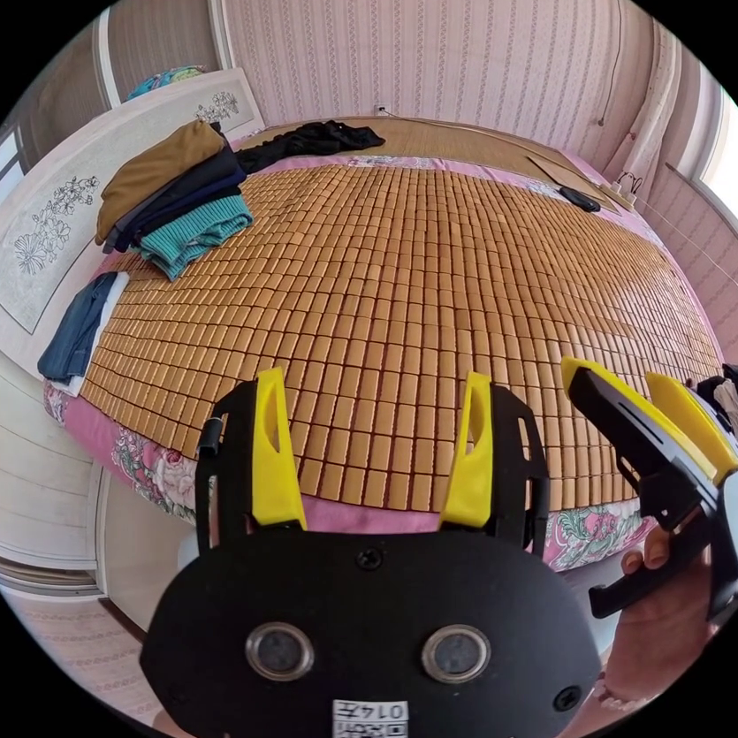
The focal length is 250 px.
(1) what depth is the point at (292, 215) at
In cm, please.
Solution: The point at (292, 215) sits about 46.7 cm away.
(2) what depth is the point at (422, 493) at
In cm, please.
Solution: The point at (422, 493) sits about 23.5 cm away.
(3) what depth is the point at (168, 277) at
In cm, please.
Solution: The point at (168, 277) sits about 42.7 cm away.
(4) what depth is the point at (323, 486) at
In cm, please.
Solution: The point at (323, 486) sits about 24.3 cm away.
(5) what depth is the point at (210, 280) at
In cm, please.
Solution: The point at (210, 280) sits about 39.8 cm away.
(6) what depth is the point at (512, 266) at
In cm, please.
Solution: The point at (512, 266) sits about 38.5 cm away.
